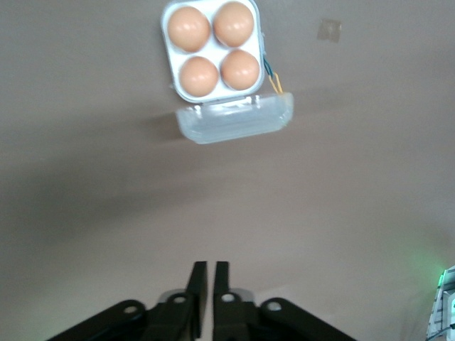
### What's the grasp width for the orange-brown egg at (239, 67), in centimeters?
Just about 4.1 centimetres.

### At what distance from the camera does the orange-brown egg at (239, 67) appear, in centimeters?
28.6 centimetres or so.

